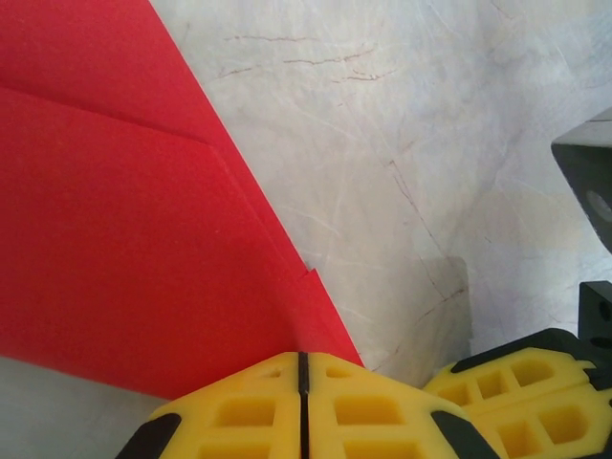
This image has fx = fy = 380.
Operator: Okay, point (433,99) versus point (119,364): which one's closer to the camera?
Robot: point (119,364)
Operator: Estimate the distance between the camera and the marble table at (430,143).
Robot: roughly 11.8 centimetres
Operator: whats closer to the camera point (392,24) or point (519,52)
Robot: point (392,24)
